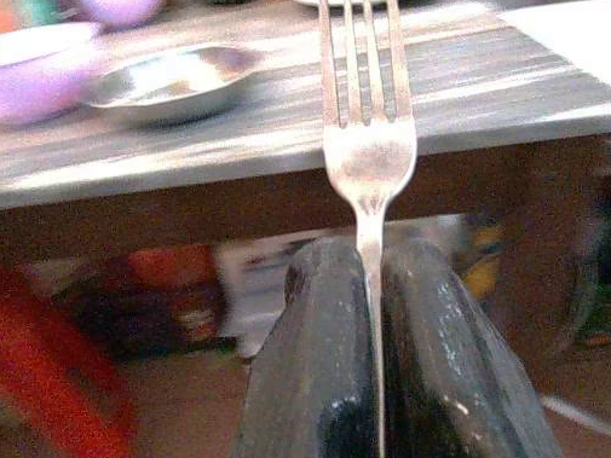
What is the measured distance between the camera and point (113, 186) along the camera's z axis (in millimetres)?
353

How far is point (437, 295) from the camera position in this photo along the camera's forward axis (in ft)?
0.233

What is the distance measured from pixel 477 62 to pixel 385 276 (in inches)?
16.67

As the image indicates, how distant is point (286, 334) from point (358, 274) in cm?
1.8

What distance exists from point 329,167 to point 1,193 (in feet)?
1.080

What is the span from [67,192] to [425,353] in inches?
13.77

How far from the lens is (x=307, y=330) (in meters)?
0.066

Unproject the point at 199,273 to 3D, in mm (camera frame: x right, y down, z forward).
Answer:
(-221, 93, 1027)

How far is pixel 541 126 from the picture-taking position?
12.99 inches

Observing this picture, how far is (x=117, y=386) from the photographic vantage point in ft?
3.167

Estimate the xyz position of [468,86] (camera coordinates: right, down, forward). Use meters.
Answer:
(0.134, -0.117, 0.400)

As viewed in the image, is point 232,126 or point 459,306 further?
point 232,126

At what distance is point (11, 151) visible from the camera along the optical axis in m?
0.408

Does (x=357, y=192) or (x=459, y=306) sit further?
(x=357, y=192)

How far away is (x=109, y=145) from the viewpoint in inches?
15.48

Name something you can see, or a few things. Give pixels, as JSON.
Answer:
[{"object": "red stool", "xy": [19, 377]}]

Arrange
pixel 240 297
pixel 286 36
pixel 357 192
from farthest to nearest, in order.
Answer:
pixel 240 297 → pixel 286 36 → pixel 357 192

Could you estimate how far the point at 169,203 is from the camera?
0.368 meters
